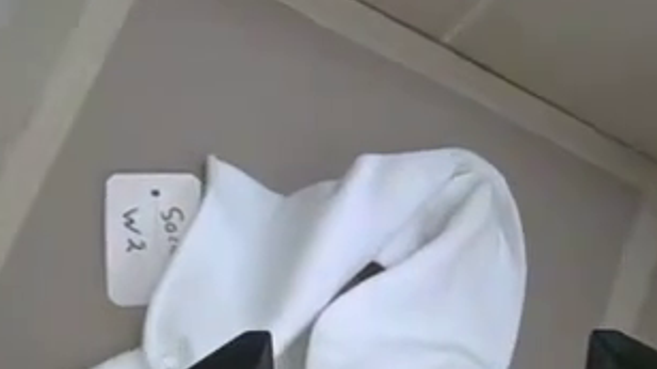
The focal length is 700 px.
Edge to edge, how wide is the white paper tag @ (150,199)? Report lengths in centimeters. Somewhere near 3 cm.
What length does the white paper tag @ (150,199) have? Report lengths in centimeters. I'd say 5 cm.
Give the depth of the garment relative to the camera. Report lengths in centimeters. The garment sits about 27 cm away.
